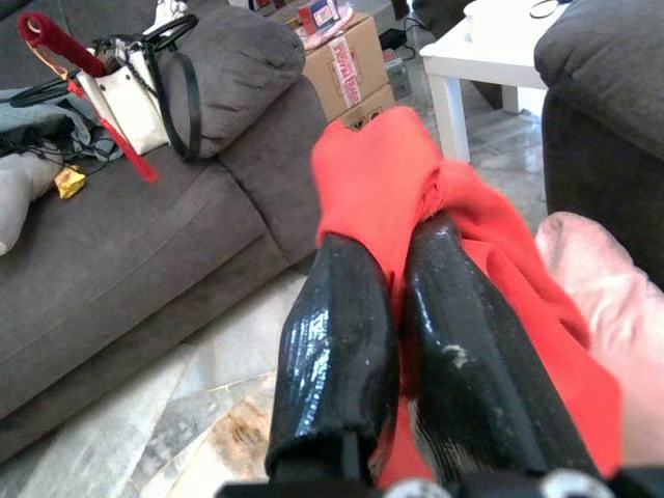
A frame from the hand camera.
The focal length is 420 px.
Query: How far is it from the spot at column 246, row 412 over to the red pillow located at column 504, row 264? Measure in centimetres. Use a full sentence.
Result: From the spot at column 246, row 412 to the red pillow located at column 504, row 264 it is 83.0 centimetres.
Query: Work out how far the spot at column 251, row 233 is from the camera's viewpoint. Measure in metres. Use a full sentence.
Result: From the lens, the spot at column 251, row 233 is about 0.831 metres away.
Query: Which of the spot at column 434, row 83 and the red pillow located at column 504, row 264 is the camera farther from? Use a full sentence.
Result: From the camera's viewpoint, the farther of the spot at column 434, row 83 and the red pillow located at column 504, row 264 is the spot at column 434, row 83.
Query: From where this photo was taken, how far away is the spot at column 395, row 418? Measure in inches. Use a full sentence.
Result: The distance from the camera to the spot at column 395, row 418 is 2.5 inches.
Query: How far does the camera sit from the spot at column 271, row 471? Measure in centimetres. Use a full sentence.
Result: From the viewpoint of this photo, the spot at column 271, row 471 is 6.3 centimetres away.
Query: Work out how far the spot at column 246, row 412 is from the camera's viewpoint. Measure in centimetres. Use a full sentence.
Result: The distance between the lens and the spot at column 246, row 412 is 83.7 centimetres.
